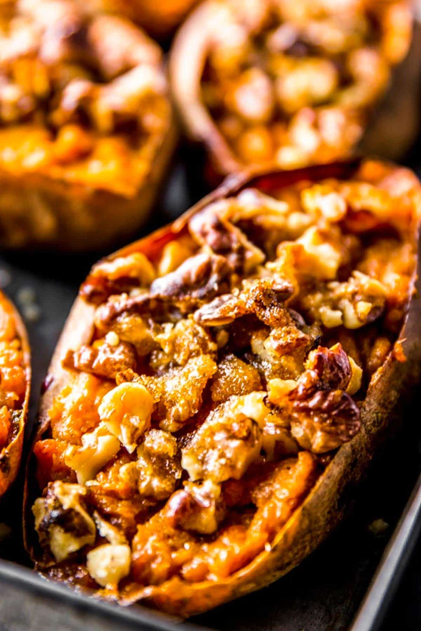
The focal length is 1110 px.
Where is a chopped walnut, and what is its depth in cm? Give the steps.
Pixel: (226, 440)
Endpoints: (193, 479), (264, 395)
Size in the image = sqrt((264 - 193)**2 + (479 - 395)**2) = 110 px
Real size ~ 2.0 cm
Depth = focal length * real size / size in the image = 1110 * 2.0 / 110 = 20.2 cm
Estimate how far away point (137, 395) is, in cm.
20.7
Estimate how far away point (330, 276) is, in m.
0.227
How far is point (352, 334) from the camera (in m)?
0.222
